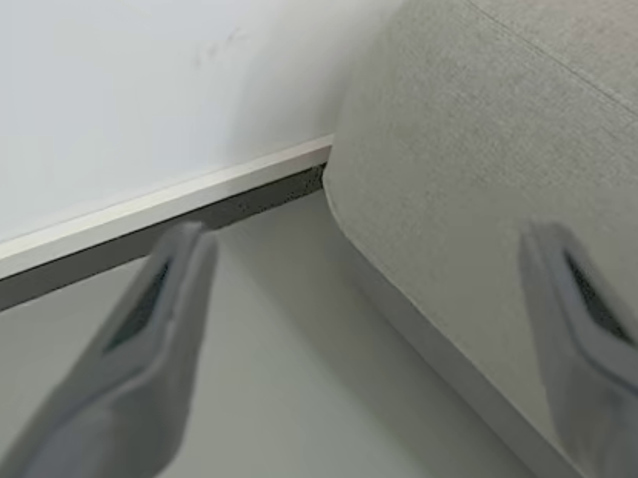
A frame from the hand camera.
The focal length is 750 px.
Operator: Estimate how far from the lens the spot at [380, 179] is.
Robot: roughly 57.5 cm
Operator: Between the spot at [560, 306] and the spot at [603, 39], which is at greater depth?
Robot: the spot at [603, 39]
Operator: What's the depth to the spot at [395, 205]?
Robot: roughly 56.9 cm
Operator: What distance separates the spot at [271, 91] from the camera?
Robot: roughly 67.8 cm
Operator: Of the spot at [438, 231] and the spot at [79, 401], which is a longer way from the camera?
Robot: the spot at [438, 231]
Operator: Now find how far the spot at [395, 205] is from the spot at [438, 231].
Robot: roughly 4.5 cm
